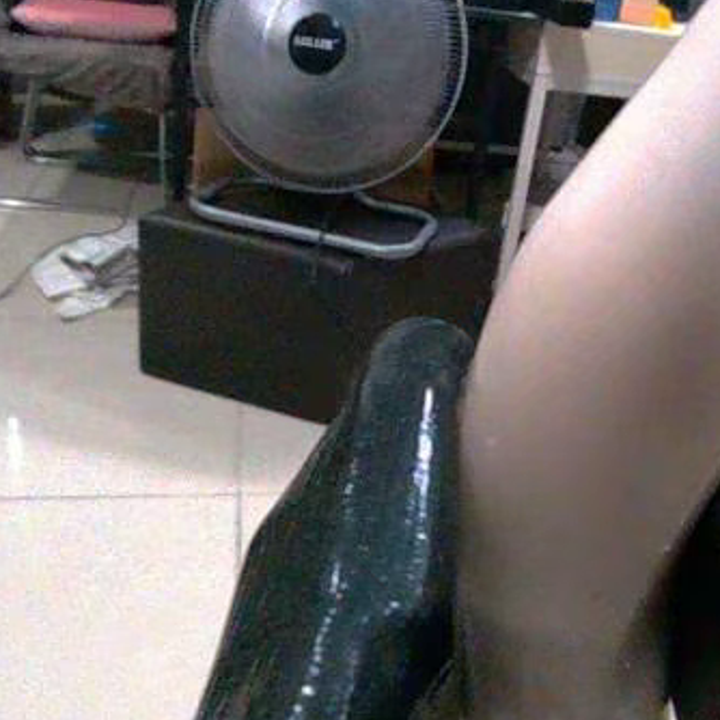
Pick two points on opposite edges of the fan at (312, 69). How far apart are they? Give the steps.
Actual size ~ 37.2 cm
Endpoints: (192, 47), (455, 96)
Apparent size = sqrt((455 - 192)**2 + (96 - 47)**2) = 268 px
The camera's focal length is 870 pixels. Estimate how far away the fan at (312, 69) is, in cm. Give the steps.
Depth = focal length * actual size / apparent size = 870 * 37.2 / 268 = 120.8 cm
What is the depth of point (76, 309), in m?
1.49
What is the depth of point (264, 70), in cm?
119.8
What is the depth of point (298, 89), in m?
1.20
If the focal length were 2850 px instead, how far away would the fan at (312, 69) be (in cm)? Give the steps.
Depth = focal length * actual size / apparent size = 2850 * 37.2 / 268 = 395.6 cm
